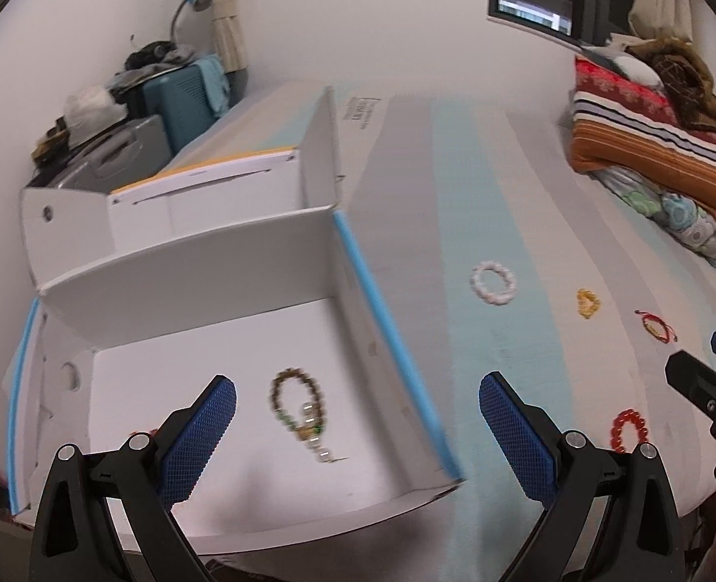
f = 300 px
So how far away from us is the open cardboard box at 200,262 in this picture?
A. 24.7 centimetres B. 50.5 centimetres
A.
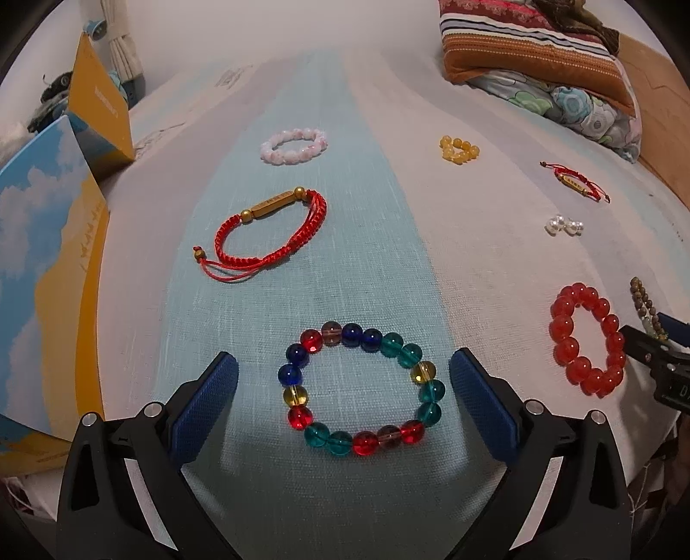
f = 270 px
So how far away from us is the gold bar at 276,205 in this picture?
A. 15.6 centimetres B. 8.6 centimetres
A.
